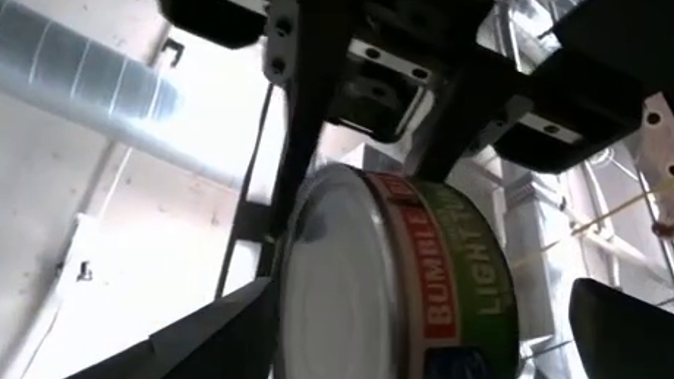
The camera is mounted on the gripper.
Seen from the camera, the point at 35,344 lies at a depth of 83.8 in.
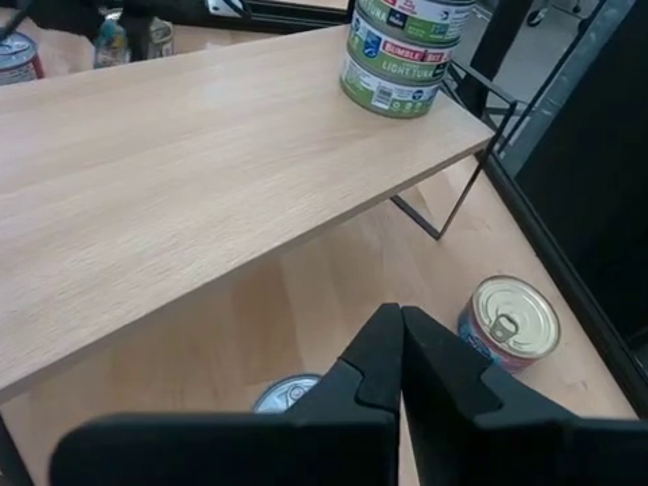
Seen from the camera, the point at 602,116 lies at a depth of 49.8 in.
